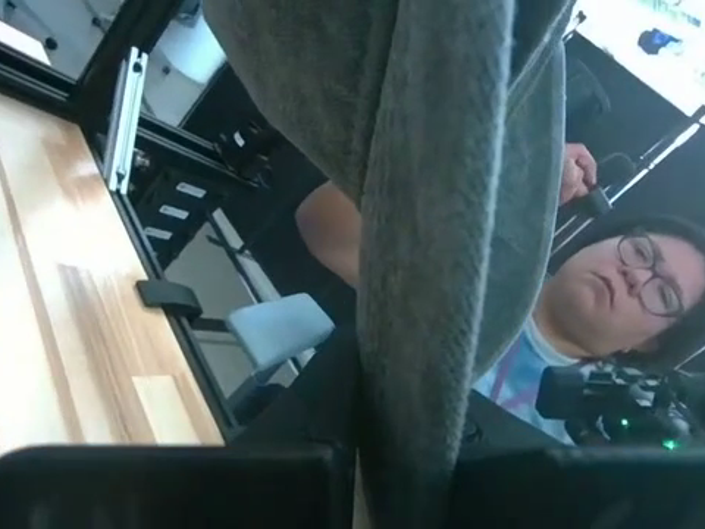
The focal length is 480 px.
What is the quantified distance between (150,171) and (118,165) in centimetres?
13.0

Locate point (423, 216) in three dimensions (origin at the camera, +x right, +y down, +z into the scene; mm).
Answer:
(10, -7, 67)

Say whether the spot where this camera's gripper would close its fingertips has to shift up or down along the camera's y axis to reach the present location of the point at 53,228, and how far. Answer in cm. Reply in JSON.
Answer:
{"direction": "up", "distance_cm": 4.8}

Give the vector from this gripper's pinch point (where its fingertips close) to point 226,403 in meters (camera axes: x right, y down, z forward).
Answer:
(-0.099, 0.085, 0.245)

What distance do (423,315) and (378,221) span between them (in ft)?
0.066

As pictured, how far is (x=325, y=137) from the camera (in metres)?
0.098

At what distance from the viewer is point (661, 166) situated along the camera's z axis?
5.522ft

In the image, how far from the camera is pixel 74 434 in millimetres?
251

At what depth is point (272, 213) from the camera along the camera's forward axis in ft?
8.242

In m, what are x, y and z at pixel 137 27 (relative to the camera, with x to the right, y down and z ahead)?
(-0.218, -0.240, 0.467)

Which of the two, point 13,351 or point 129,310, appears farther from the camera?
point 129,310

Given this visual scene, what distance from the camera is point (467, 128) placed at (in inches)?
2.49

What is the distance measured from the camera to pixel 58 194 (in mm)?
392

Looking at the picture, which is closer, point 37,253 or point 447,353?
point 447,353

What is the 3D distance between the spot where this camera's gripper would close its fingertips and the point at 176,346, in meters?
0.294

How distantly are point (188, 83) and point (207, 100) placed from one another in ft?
3.399

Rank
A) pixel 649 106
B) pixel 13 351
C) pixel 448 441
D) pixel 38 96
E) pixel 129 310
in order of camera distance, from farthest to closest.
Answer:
pixel 649 106
pixel 38 96
pixel 129 310
pixel 13 351
pixel 448 441

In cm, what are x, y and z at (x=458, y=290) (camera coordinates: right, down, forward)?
(1.4, 0.4, 6.6)

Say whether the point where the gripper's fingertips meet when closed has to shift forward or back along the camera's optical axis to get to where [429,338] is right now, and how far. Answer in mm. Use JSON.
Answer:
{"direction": "back", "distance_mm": 43}

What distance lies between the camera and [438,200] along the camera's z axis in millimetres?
65

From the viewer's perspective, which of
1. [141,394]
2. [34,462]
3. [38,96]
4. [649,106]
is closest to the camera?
[34,462]

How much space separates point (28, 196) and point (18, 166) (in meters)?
0.040

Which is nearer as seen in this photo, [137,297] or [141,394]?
[141,394]

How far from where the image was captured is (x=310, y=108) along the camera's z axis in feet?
0.321

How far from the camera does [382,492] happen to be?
7.5cm

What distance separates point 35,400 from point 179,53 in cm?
375.7
